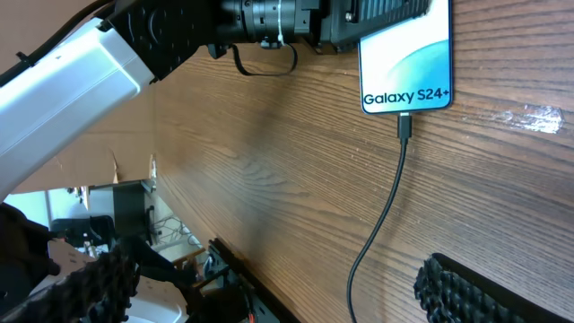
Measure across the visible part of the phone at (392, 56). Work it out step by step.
True size: about 8.8 cm
Edge pixels: (360, 58), (451, 55)
Apparent size = sqrt((451 - 360)^2 + (58 - 55)^2) = 91 px
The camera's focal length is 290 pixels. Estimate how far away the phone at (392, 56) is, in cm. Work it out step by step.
Depth = focal length * true size / apparent size = 290 * 8.8 / 91 = 28.0 cm
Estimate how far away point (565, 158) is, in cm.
20.1
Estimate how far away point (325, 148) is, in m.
0.368
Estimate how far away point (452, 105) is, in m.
0.252
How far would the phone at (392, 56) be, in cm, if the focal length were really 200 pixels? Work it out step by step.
Depth = focal length * true size / apparent size = 200 * 8.8 / 91 = 19.3 cm
